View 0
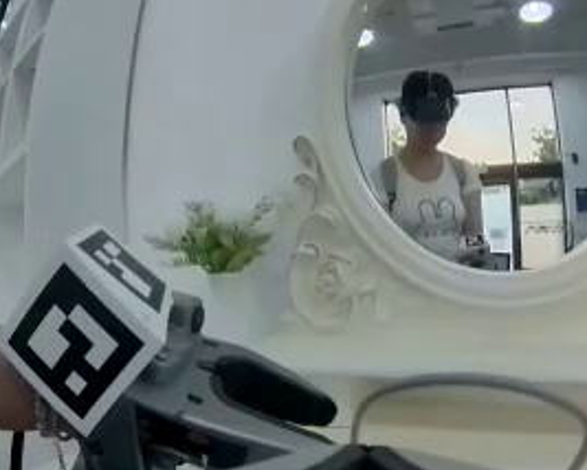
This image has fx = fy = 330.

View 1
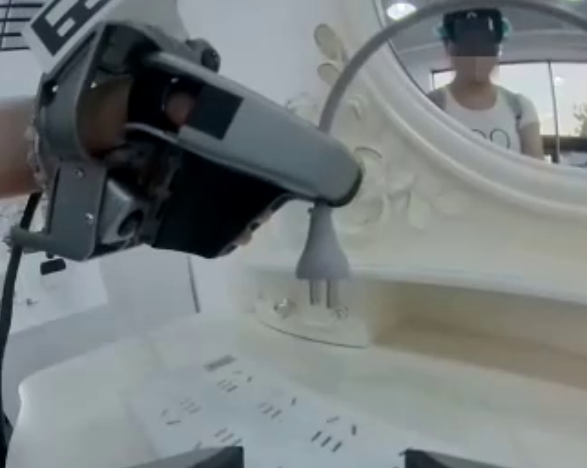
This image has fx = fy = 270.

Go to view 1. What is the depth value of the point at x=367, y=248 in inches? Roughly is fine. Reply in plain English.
It's about 14 inches away.
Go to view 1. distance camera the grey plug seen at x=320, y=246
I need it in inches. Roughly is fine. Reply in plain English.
6 inches or so.
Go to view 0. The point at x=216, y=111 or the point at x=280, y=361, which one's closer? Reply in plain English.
The point at x=280, y=361 is closer.
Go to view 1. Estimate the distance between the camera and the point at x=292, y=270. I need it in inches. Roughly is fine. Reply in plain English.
Somewhere near 12 inches.
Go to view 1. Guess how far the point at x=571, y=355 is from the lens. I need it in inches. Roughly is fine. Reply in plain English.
It's about 7 inches away.
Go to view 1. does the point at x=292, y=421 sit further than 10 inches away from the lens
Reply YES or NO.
NO.
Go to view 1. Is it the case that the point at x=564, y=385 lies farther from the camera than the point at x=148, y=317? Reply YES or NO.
NO.
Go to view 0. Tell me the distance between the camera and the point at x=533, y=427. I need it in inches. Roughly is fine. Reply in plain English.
Roughly 11 inches from the viewpoint.
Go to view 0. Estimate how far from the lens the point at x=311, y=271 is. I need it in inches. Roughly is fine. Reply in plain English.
Estimated at 21 inches.
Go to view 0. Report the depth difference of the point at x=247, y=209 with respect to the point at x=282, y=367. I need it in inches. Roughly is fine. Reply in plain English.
About 13 inches.
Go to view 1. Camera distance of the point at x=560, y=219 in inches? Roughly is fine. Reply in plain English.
8 inches from the camera.
